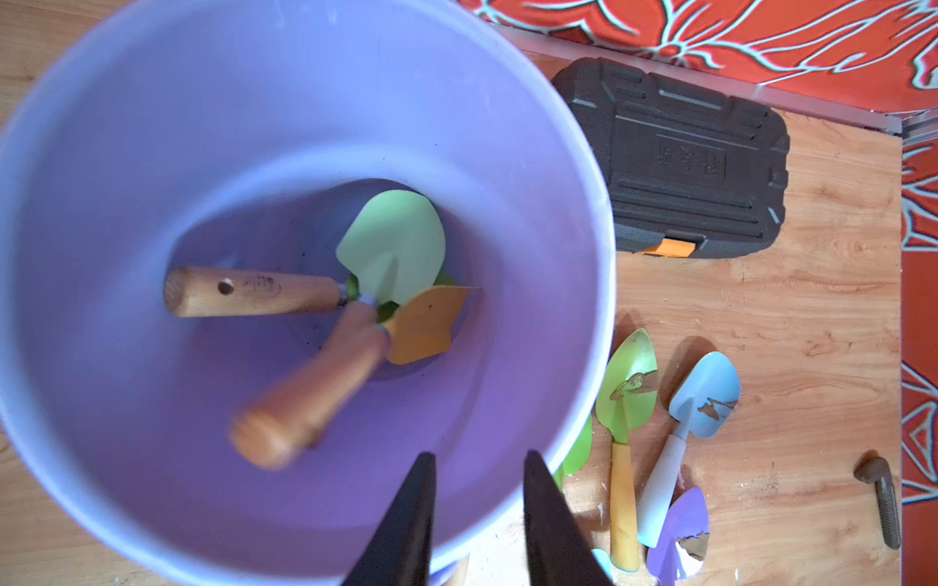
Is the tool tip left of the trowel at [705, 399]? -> yep
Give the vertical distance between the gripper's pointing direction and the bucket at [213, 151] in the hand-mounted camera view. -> up: 2.8 in
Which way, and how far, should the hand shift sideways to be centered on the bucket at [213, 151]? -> left: 4.6 in
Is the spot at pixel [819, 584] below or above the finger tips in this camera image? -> below
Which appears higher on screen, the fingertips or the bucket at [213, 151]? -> the bucket at [213, 151]
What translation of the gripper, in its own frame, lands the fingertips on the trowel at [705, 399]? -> right: 10.0 in, then down: 7.1 in, then forward: 8.1 in
